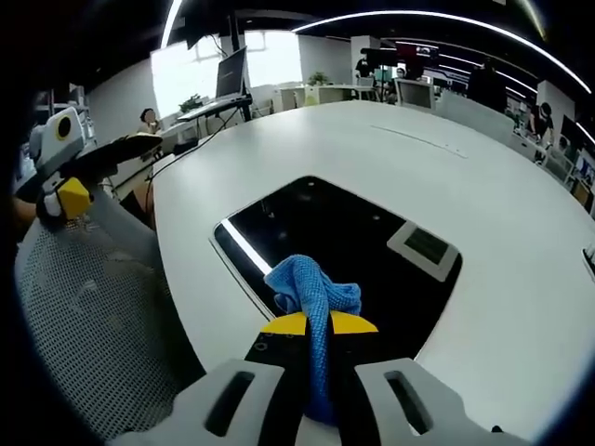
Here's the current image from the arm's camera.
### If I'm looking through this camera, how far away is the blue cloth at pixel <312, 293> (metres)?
0.11

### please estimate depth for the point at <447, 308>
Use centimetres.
12

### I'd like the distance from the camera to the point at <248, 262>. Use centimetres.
17

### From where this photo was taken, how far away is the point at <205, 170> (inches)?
14

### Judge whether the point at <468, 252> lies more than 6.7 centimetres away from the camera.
yes

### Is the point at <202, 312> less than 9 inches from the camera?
yes

